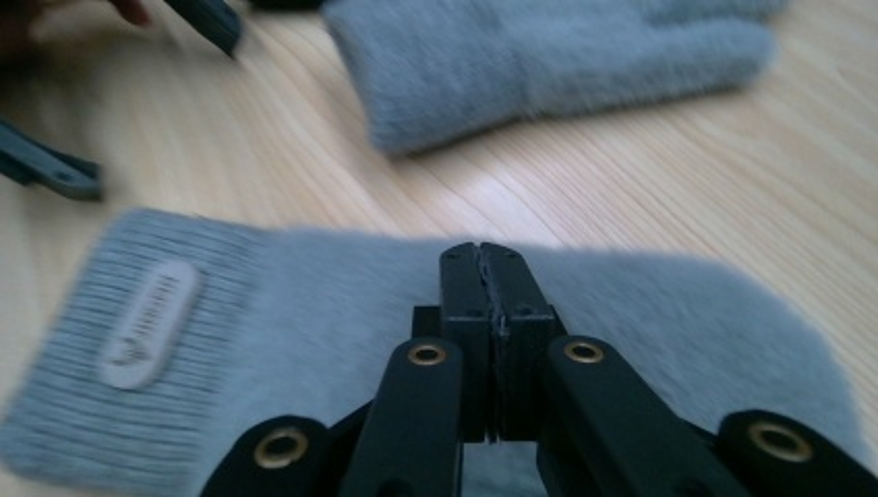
Copying the photo's arrangement of the glove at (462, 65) and the mitten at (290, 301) onto a shelf, which side would the mitten occupy, left or right?
Answer: left
If the photo were rotated 180 degrees, would the glove be to the right or left of the mitten?
Answer: left
Rotate this image 180 degrees: would the mitten then appear higher than the glove?
Answer: yes
